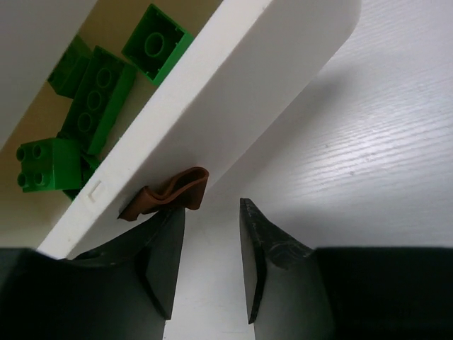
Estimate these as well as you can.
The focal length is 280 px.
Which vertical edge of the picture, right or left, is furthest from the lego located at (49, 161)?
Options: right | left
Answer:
right
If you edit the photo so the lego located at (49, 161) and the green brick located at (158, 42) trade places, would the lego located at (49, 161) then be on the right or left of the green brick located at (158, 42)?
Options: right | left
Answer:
right
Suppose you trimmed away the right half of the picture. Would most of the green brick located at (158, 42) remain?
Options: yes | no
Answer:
yes
